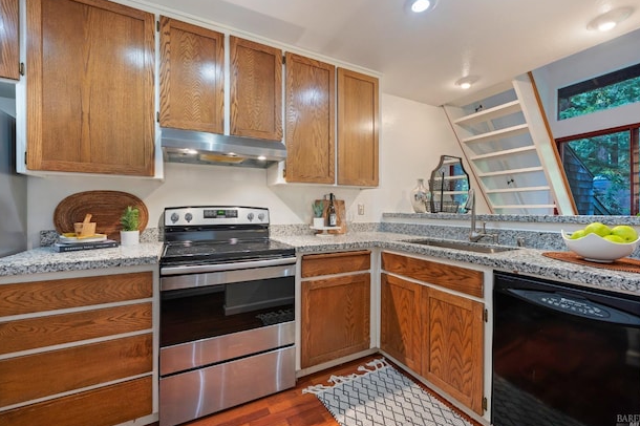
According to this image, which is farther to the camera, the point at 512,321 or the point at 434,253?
the point at 434,253

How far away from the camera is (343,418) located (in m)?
1.55

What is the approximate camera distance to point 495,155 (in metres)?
2.90

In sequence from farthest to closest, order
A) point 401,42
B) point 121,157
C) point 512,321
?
point 401,42
point 121,157
point 512,321

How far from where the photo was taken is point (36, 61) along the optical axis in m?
1.41

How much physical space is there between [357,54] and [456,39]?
0.72m

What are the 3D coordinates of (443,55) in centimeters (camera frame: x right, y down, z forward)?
(98, -125, 217)

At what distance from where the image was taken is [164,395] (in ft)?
4.76

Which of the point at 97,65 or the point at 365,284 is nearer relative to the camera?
the point at 97,65

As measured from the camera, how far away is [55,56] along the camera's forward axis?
1448mm

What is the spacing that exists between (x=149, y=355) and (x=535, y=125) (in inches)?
137

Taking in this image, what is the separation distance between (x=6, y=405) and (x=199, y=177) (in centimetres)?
149

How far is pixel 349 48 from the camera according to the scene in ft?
6.94

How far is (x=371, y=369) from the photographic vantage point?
2.01 metres

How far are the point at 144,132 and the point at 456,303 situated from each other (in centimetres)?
211

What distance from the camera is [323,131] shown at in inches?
88.1

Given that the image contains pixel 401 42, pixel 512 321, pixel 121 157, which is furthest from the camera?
pixel 401 42

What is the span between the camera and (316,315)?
191 centimetres

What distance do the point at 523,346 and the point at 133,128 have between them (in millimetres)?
2385

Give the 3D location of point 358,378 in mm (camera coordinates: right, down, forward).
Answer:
(266, 1141, 1911)

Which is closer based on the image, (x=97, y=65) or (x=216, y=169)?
(x=97, y=65)

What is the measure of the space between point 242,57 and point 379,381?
2423 millimetres

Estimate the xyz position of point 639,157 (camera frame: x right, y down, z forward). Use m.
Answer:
(3.92, -0.68, 3.40)
